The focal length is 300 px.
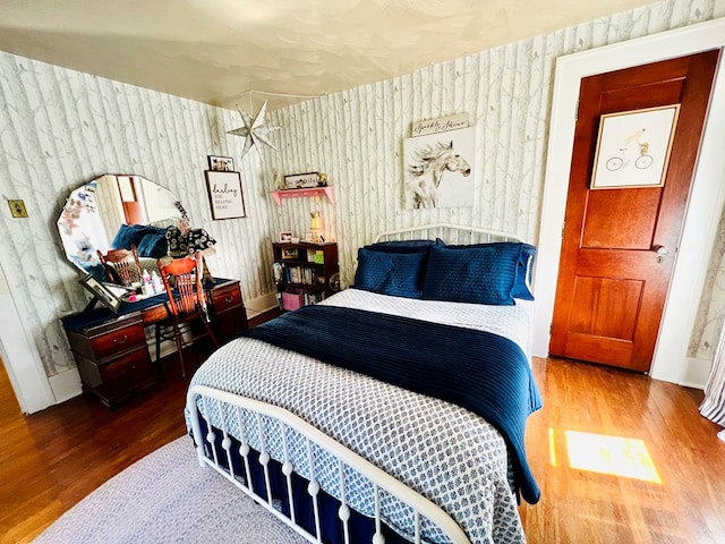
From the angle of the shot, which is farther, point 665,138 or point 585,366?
point 585,366

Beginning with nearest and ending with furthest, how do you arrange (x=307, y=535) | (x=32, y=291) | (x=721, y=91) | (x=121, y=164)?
(x=307, y=535) → (x=721, y=91) → (x=32, y=291) → (x=121, y=164)

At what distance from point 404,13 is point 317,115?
1587mm

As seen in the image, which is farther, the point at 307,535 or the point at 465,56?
the point at 465,56

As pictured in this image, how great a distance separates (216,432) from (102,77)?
2798mm

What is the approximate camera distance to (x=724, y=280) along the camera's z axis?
193cm

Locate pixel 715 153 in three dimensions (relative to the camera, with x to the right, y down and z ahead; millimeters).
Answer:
(2117, -710, 1813)

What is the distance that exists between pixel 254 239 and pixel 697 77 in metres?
3.97

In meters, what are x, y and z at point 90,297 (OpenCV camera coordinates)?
(-2.16, 0.20, 2.39)

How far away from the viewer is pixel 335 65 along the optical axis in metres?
2.38

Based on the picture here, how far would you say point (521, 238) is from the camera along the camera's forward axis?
2410 millimetres

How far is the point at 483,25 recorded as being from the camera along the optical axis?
1916mm

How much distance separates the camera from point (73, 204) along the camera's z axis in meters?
2.26

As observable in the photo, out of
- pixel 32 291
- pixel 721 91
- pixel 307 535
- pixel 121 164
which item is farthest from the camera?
pixel 121 164

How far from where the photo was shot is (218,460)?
1.55 m

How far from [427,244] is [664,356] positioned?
72.7 inches

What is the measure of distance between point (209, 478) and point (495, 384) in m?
1.53

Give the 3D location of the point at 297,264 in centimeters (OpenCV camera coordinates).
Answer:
(-75, -8, 348)

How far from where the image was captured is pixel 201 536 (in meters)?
1.31

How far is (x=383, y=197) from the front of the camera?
2973 millimetres

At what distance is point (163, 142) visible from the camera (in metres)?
2.80

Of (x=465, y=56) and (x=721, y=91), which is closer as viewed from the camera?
(x=721, y=91)

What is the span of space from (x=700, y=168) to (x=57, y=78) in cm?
433
